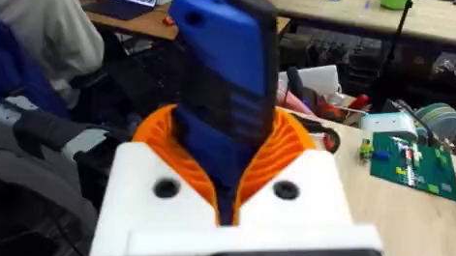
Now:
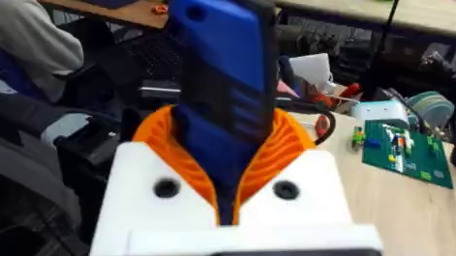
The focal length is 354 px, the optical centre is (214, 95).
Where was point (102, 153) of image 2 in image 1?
hidden
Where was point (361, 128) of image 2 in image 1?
[369, 141]
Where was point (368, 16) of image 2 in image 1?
[377, 26]
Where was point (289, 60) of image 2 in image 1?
[298, 71]
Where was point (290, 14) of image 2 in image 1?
[299, 23]
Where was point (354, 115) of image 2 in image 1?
[362, 127]
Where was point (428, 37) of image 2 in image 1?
[438, 46]
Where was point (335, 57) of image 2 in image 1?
[345, 65]
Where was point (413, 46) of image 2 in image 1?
[424, 55]
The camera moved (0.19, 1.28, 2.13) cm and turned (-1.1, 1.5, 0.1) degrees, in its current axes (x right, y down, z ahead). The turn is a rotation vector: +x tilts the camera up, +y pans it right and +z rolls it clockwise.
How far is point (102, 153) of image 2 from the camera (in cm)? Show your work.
Match in image 1: hidden, so can't triangulate
Estimated depth ≈ 36.1 cm
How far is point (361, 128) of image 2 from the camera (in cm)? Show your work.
Match in image 1: (369, 141)
Lens distortion: small
Without the rotation = (369, 141) rotated by (1.1, -1.5, -0.1) degrees = (358, 133)
Shift in y = 133 - 128 = 5 px, too small to triangulate
Estimated depth ≈ 76.1 cm
